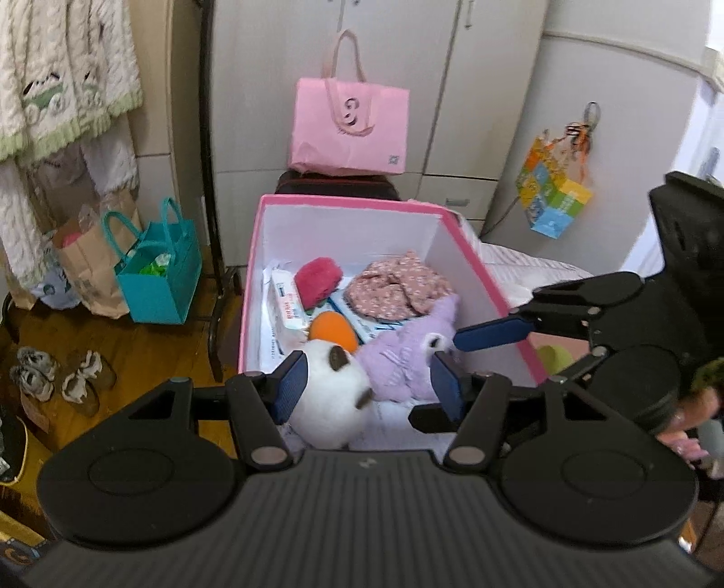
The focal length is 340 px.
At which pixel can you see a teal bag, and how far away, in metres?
(159, 281), 0.757 metres

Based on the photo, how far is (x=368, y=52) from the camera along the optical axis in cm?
80.6

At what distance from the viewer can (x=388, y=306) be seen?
0.327 metres

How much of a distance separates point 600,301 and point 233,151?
3.282ft

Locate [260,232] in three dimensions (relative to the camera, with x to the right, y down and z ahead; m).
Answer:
(-0.100, -0.046, 0.309)

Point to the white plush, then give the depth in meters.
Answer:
[326,403], 0.219 meters

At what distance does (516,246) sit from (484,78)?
0.623m

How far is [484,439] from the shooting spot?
64 mm

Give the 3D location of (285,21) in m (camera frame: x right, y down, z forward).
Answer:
(-0.216, -0.697, 0.688)

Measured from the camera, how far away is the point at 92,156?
73.0 centimetres

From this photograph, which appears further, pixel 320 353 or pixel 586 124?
pixel 586 124

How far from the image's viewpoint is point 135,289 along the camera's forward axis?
760 mm

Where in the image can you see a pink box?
(475, 253)

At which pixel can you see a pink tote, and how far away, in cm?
[349, 131], 84.4 cm

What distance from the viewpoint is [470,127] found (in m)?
1.044

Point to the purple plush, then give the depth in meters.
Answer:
[398, 362], 0.275 meters

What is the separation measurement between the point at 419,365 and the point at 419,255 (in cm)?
16.1

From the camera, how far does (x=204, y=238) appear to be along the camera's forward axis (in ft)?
3.857

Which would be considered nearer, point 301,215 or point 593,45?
point 301,215

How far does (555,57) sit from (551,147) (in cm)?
39.3

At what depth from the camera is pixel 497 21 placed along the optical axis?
78.7 cm

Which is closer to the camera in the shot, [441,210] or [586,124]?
[441,210]

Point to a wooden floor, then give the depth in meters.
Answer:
(150, 344), 0.997 meters
